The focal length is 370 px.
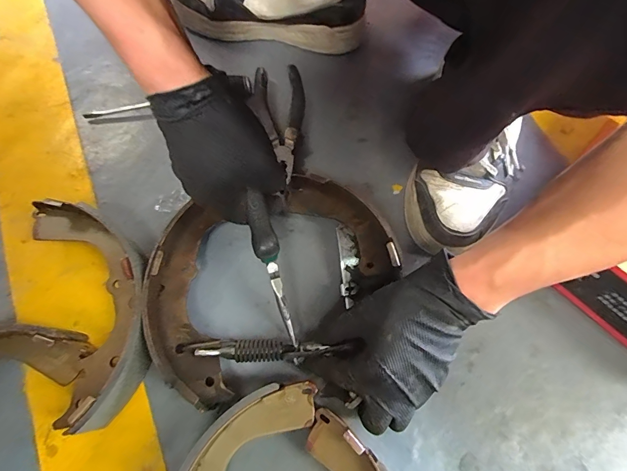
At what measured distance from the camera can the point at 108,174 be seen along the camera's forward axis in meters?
0.46

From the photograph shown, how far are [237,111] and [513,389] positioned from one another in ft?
1.21

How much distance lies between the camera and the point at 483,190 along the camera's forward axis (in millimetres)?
397

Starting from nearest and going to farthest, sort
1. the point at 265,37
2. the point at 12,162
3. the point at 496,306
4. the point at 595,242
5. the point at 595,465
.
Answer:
the point at 595,242, the point at 496,306, the point at 595,465, the point at 12,162, the point at 265,37

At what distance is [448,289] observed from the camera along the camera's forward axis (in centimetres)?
29.5

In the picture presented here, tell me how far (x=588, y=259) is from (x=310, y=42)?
430 mm

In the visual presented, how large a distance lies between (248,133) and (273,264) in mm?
129

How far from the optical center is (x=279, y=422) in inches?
13.29

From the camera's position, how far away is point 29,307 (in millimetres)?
398

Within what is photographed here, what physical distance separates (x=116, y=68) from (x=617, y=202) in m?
0.59

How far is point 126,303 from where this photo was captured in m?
0.37

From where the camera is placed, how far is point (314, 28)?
504mm

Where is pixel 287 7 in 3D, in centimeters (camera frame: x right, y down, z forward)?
(-3.3, -28.8, 47.0)

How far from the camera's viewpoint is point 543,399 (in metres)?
0.37

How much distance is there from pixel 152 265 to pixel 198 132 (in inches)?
6.77

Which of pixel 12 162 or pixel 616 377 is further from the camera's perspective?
pixel 12 162

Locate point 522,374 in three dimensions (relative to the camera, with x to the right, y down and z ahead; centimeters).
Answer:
(21.4, 14.2, 38.0)

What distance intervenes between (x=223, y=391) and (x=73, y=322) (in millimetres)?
183

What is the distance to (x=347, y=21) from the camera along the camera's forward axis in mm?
488

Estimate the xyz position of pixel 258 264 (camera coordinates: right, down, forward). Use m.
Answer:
(-0.061, 0.033, 0.418)

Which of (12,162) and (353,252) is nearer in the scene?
(353,252)

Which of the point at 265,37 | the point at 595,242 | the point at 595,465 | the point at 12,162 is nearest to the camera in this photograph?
the point at 595,242

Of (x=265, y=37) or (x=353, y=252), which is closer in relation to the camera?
(x=353, y=252)
